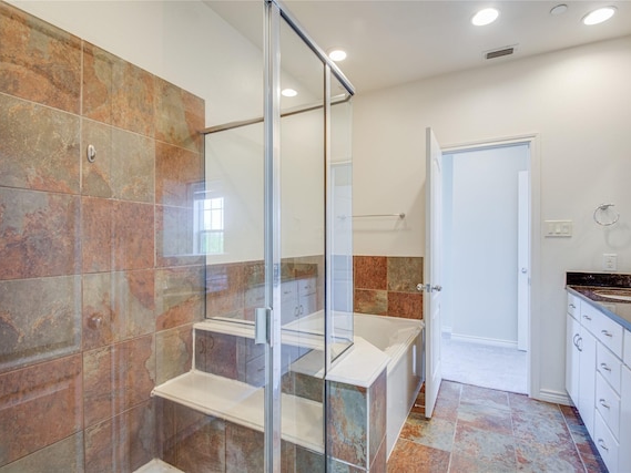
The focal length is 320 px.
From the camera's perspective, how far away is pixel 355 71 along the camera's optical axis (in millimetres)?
2767

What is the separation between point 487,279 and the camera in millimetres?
3858

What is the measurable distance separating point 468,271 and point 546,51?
94.3 inches

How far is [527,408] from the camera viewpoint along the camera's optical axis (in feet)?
7.76

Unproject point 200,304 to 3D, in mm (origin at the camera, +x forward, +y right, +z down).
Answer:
(1993, -708, 416)

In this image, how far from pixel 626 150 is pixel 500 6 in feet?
4.48

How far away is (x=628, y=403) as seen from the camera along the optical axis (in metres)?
1.38

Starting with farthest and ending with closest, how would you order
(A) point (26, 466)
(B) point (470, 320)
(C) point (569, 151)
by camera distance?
(B) point (470, 320), (C) point (569, 151), (A) point (26, 466)

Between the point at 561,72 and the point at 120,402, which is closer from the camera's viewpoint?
the point at 120,402

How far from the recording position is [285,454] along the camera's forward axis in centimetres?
144

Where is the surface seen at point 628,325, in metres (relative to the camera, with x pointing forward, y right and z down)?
(1.34, 1.31, 0.37)

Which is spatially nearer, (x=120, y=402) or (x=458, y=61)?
(x=120, y=402)

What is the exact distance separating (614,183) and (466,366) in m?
2.00

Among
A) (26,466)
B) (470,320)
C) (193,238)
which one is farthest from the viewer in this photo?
(470,320)

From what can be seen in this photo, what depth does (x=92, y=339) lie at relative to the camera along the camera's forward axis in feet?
4.80

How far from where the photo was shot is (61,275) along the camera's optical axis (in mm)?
1357

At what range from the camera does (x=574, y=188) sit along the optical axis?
7.85ft

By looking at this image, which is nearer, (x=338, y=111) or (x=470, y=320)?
(x=338, y=111)

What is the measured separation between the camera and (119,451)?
1558mm

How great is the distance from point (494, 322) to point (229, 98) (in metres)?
3.71

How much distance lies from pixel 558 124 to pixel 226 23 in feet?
8.20

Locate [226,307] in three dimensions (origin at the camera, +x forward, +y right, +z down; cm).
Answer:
(204, -56, 45)

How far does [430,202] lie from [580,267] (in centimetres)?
123
